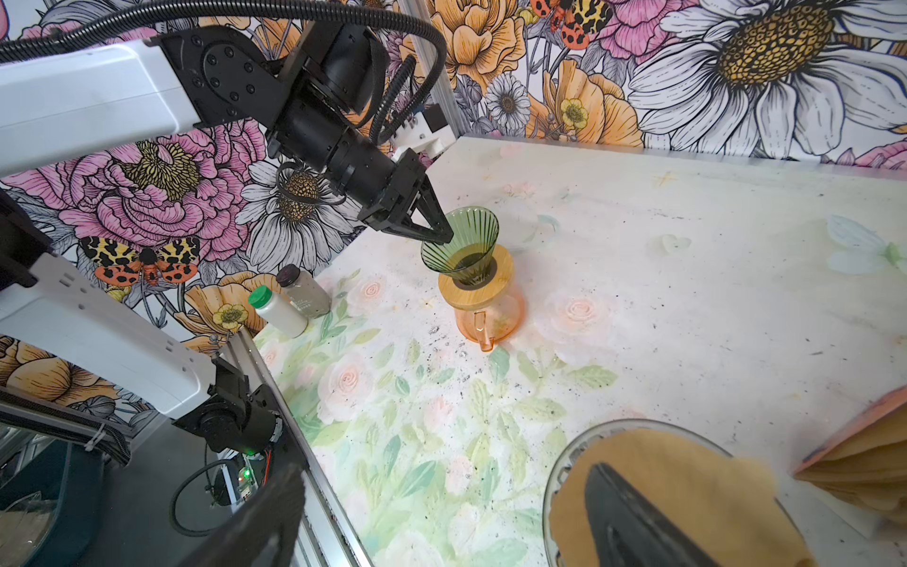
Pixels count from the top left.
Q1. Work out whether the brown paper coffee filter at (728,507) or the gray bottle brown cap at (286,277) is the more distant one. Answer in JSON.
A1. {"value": "gray bottle brown cap"}

